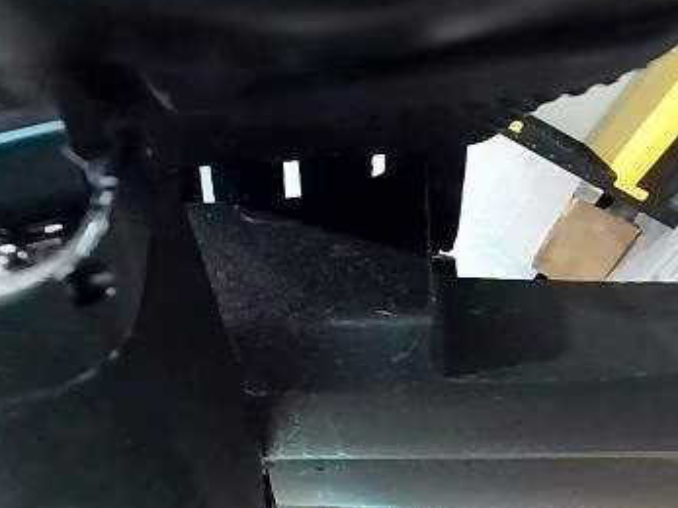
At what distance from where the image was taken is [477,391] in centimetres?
7.8

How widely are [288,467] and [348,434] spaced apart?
14mm

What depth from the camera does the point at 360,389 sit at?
0.251 feet

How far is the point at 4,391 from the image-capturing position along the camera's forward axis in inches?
1.90

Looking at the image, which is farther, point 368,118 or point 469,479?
point 469,479

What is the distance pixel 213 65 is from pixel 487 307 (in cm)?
5.3

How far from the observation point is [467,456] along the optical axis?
0.086m

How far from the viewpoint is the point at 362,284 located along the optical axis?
7.8 cm

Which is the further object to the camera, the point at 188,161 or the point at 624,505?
the point at 624,505

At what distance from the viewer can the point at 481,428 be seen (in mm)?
81

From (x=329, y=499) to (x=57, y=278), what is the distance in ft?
0.228

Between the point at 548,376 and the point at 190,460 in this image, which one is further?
the point at 548,376

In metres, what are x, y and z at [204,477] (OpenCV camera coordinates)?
(-0.014, 0.024, 0.060)

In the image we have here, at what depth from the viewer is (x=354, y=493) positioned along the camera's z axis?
0.097 metres

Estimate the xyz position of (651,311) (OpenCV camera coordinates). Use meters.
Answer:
(0.044, 0.008, 0.088)

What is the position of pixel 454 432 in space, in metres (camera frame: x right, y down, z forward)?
(0.016, 0.024, 0.081)

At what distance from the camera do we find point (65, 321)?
0.046 metres

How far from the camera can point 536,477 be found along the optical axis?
9.1 centimetres

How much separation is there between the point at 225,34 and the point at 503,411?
0.192 ft

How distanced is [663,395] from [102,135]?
7.5 cm

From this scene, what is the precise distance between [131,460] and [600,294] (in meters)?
0.070
